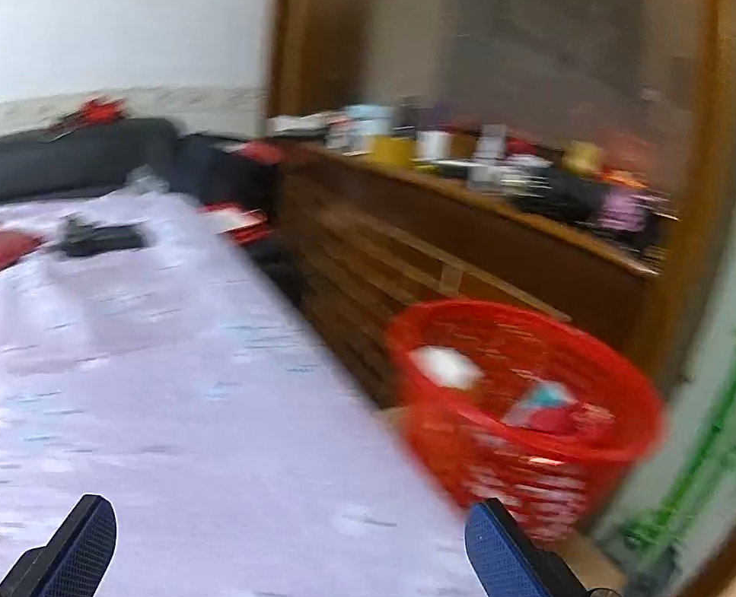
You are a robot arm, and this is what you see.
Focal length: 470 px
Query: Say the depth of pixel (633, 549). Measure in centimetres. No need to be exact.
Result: 62 centimetres
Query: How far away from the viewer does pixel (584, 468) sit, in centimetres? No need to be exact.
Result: 24 centimetres
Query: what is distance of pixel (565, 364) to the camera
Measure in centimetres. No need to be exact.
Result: 40 centimetres
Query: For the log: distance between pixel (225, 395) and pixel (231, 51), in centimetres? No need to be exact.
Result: 182 centimetres
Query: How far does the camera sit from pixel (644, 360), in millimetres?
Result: 503 millimetres
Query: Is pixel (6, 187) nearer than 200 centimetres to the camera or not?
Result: yes
